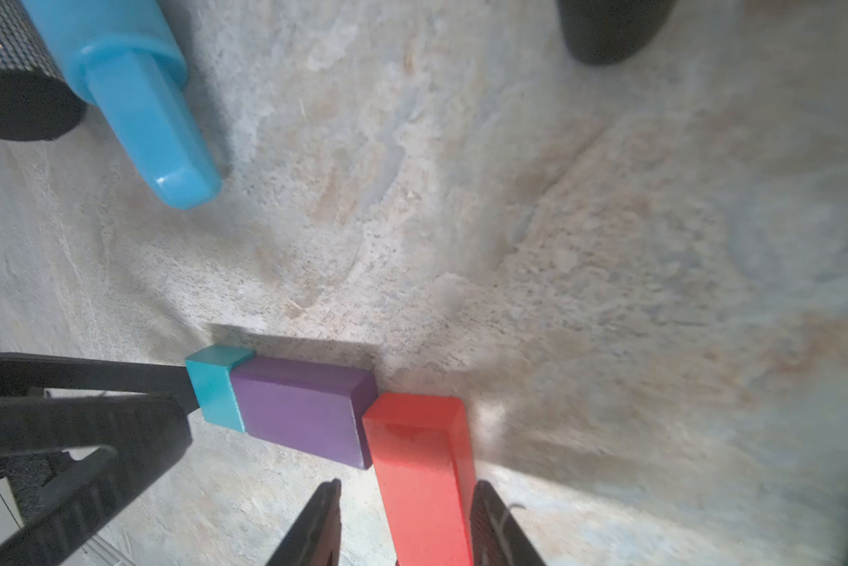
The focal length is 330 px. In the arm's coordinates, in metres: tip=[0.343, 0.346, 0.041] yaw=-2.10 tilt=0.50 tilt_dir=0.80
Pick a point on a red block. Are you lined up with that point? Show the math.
Red block: at (415, 426)
Going straight down, the gripper lands at: (415, 477)
Offset right in the picture ≈ 0.000 m
Offset up in the picture ≈ 0.018 m
Picture right, in the arm's axes = (cos(yaw), sin(yaw)) = (cos(-2.10), sin(-2.10)) = (-0.505, -0.863)
Picture up, in the arm's axes = (-sin(yaw), cos(yaw)) = (0.863, -0.505)
Move = offset right * picture right + offset up * picture up = 0.000 * (-0.505, -0.863) + 0.018 * (0.863, -0.505) = (0.016, -0.009) m
Goal = tip + move = (0.343, 0.346) + (0.016, -0.009) = (0.359, 0.337) m
Distance to move = sqrt(0.016^2 + (-0.009)^2) = 0.018 m
Lined up (within 0.02 m)? 0.018 < 0.02, so yes
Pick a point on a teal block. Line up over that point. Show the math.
Teal block: at (211, 363)
Going straight down, the gripper lands at: (415, 477)
Offset right in the picture ≈ -0.093 m
Offset up in the picture ≈ 0.013 m
Picture right, in the arm's axes = (cos(yaw), sin(yaw)) = (cos(-2.10), sin(-2.10)) = (-0.505, -0.863)
Picture up, in the arm's axes = (-sin(yaw), cos(yaw)) = (0.863, -0.505)
Move = offset right * picture right + offset up * picture up = -0.093 * (-0.505, -0.863) + 0.013 * (0.863, -0.505) = (0.058, 0.074) m
Goal = tip + move = (0.343, 0.346) + (0.058, 0.074) = (0.401, 0.420) m
Distance to move = sqrt(0.058^2 + 0.074^2) = 0.094 m
Lined up before moving (within 0.02 m)? 0.094 >= 0.02, so no
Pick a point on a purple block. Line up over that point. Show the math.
Purple block: at (306, 403)
Going straight down, the gripper lands at: (415, 477)
Offset right in the picture ≈ -0.042 m
Offset up in the picture ≈ 0.011 m
Picture right, in the arm's axes = (cos(yaw), sin(yaw)) = (cos(-2.10), sin(-2.10)) = (-0.505, -0.863)
Picture up, in the arm's axes = (-sin(yaw), cos(yaw)) = (0.863, -0.505)
Move = offset right * picture right + offset up * picture up = -0.042 * (-0.505, -0.863) + 0.011 * (0.863, -0.505) = (0.031, 0.031) m
Goal = tip + move = (0.343, 0.346) + (0.031, 0.031) = (0.374, 0.377) m
Distance to move = sqrt(0.031^2 + 0.031^2) = 0.044 m
Lined up before moving (within 0.02 m)? 0.044 >= 0.02, so no
